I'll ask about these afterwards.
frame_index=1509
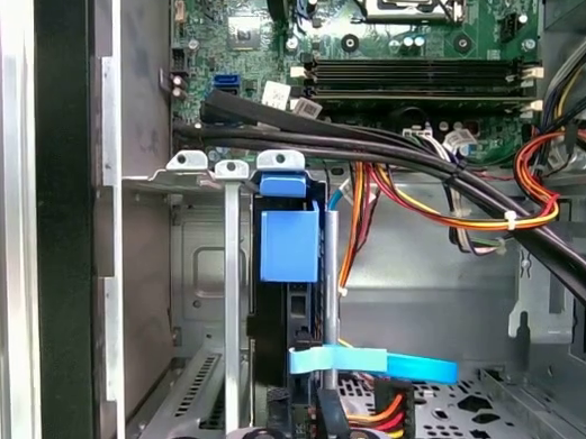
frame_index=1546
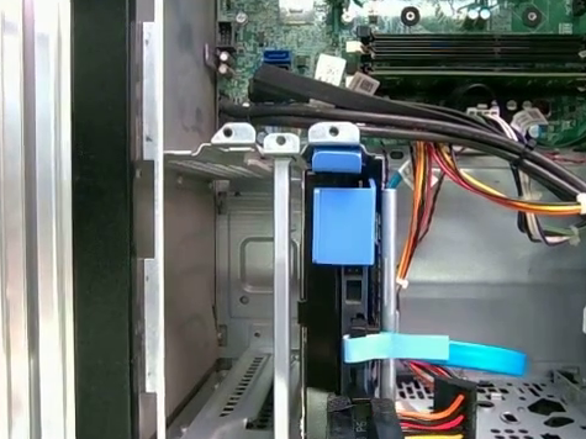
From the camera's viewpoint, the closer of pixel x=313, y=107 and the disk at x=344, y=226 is the disk at x=344, y=226.
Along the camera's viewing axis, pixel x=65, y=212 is 0.342 meters out.
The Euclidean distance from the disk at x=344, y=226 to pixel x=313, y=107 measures 0.095 meters.
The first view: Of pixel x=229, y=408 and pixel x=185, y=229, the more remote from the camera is pixel x=185, y=229.
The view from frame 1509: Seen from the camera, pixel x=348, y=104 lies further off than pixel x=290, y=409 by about 0.118 meters.
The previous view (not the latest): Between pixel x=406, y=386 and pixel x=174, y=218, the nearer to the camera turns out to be pixel x=406, y=386.
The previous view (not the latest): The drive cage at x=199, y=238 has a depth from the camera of 0.316 meters.
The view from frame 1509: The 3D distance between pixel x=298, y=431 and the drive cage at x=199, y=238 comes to 0.181 meters.
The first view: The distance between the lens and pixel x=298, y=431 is 0.162 meters.
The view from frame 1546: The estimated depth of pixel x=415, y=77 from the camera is 0.269 meters.
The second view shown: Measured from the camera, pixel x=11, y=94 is 0.345 meters away.
